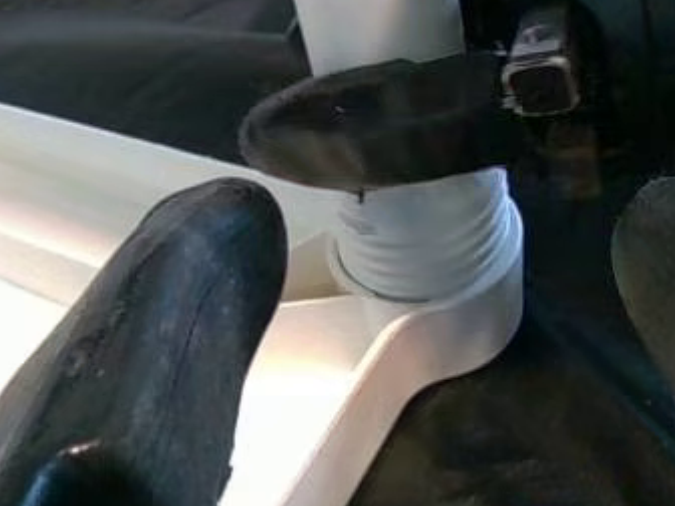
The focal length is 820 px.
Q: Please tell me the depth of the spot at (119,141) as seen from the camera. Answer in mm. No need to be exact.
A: 261
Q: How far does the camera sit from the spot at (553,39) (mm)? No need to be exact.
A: 138
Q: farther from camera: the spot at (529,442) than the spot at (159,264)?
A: Yes
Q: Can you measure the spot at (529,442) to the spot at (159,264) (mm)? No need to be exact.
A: 136
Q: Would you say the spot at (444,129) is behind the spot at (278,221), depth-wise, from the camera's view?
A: Yes
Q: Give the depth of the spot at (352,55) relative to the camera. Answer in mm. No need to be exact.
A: 167
